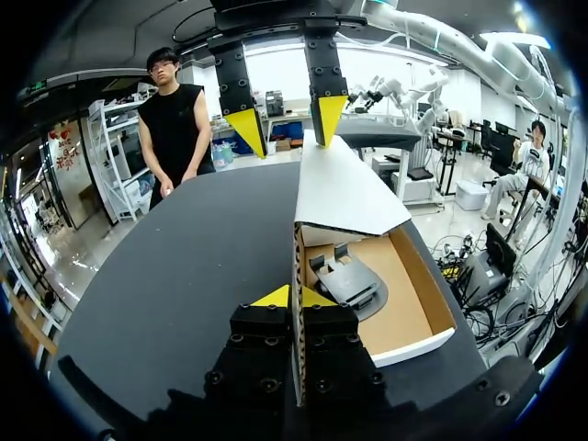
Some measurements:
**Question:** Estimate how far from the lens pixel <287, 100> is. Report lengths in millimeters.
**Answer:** Maybe 4000 mm.

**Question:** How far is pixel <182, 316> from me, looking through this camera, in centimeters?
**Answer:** About 19.6 cm.

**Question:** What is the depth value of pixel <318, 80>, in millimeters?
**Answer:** I'd say 96 mm.

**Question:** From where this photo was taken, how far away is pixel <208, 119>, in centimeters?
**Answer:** Its depth is about 99.0 cm.

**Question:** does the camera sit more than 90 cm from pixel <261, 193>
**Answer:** no

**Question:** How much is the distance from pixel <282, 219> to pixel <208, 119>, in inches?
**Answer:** About 39.2 in.

